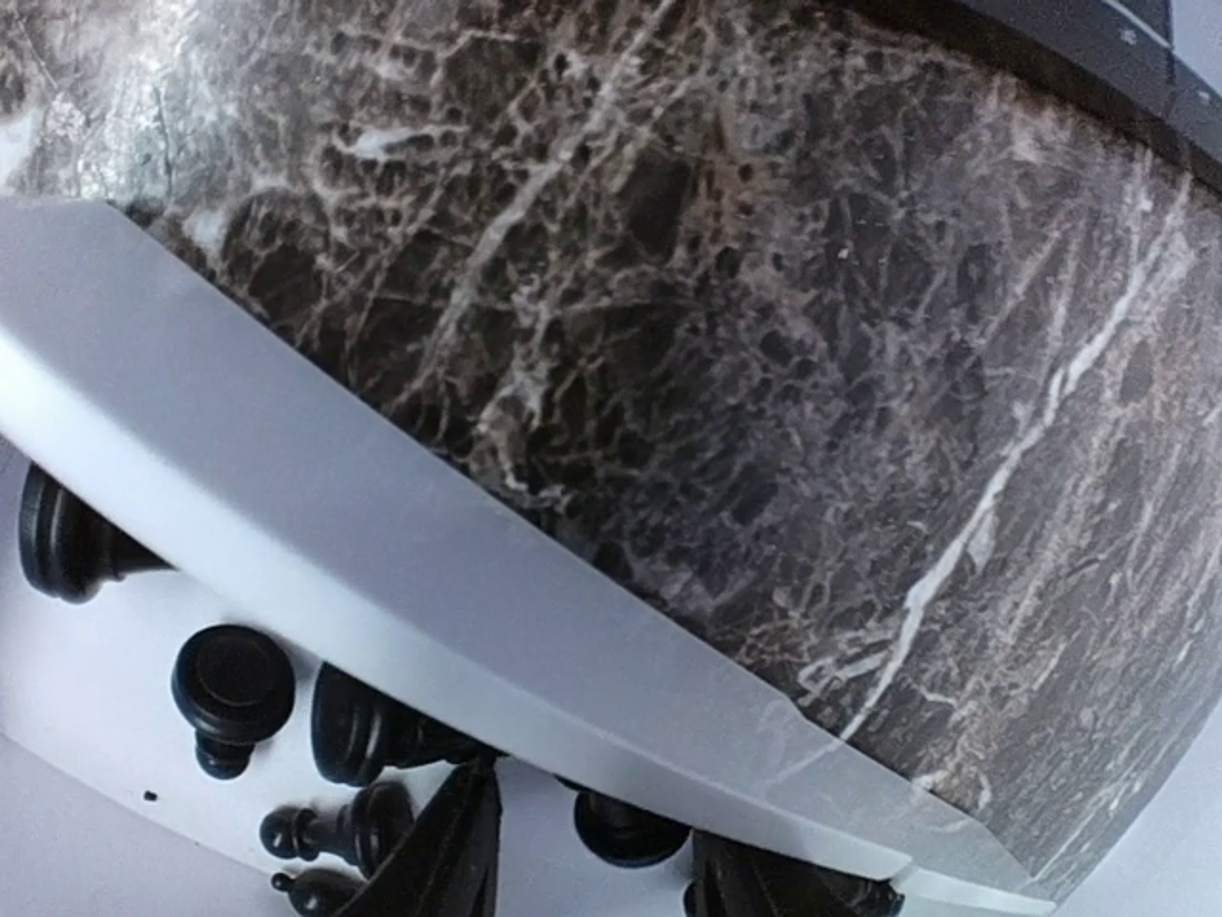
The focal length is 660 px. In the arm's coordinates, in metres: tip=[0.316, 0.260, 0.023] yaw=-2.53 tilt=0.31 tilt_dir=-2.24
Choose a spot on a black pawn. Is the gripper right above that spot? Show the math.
Black pawn: at (235, 686)
Where the gripper would land: (595, 792)
Offset right in the picture ≈ -0.045 m
Offset up in the picture ≈ 0.034 m
Picture right, in the arm's axes = (cos(yaw), sin(yaw)) = (cos(-2.53), sin(-2.53)) = (-0.819, -0.574)
Picture up, in the arm's axes = (-sin(yaw), cos(yaw)) = (0.574, -0.819)
Move = offset right · picture right + offset up · picture up = -0.045 · (-0.819, -0.574) + 0.034 · (0.574, -0.819) = (0.056, -0.002) m
Goal = tip + move = (0.316, 0.260) + (0.056, -0.002) = (0.372, 0.258) m
Length of the move = √(0.056² + (-0.002)²) = 0.056 m
Lined up (within 0.02 m)? 0.056 ≥ 0.02, so no
